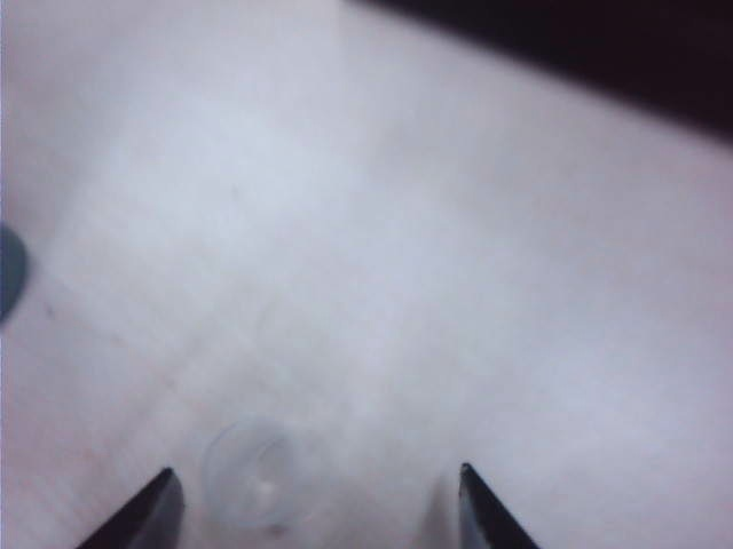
[INFO] distance from camera to the spot at [686, 402] (millimetres): 122
[INFO] camera-to-spot at [367, 216] distance (millimetres): 154
[INFO] the spot at [513, 53] camera depth (millimetres): 167
[INFO] the spot at [7, 300] distance to camera (millimetres): 151
